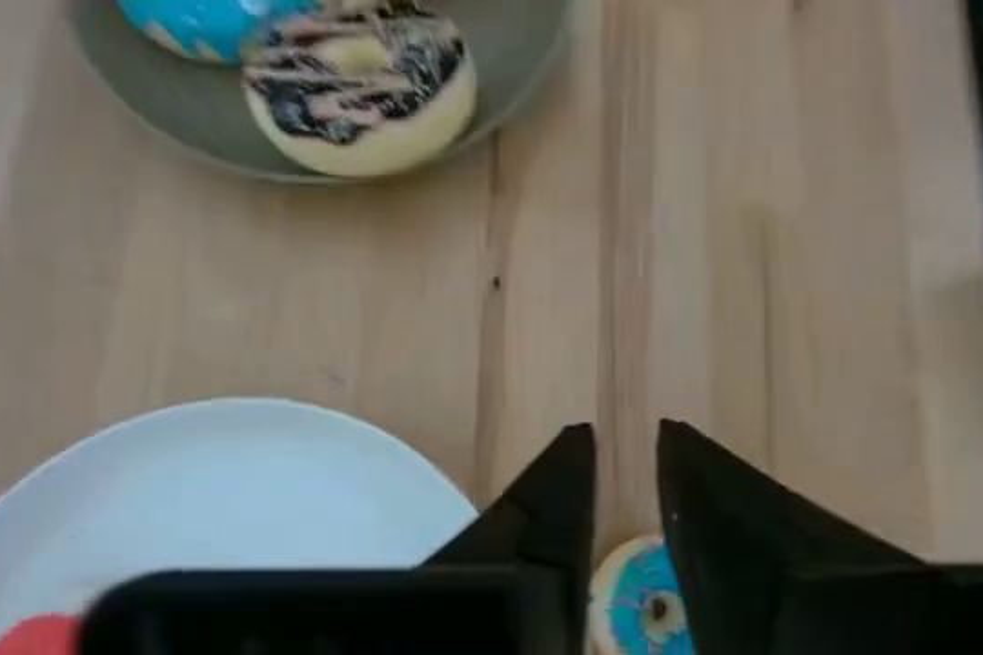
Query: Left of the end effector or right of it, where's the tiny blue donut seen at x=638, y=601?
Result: right
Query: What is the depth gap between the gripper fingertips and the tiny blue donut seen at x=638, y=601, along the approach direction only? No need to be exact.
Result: 8 cm
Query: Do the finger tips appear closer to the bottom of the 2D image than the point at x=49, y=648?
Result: no
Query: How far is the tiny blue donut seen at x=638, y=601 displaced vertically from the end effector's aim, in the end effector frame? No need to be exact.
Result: 12 cm down
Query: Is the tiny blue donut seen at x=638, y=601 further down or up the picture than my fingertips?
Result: down
